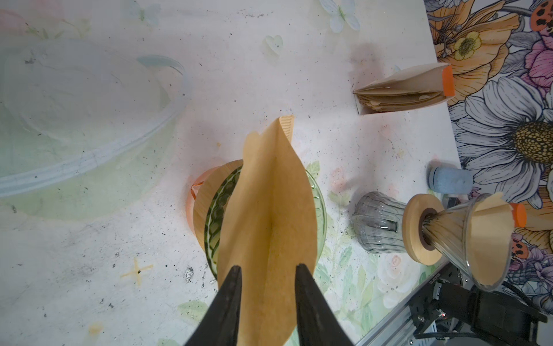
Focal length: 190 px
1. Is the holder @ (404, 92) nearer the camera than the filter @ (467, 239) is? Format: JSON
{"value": false}
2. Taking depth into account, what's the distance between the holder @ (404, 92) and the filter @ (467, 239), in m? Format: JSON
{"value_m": 0.253}
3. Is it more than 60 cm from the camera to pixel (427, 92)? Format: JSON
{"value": false}
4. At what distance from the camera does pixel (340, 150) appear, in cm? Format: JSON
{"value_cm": 38.0}
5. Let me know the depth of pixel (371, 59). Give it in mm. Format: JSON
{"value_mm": 436}
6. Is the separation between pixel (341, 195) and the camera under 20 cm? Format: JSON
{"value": false}
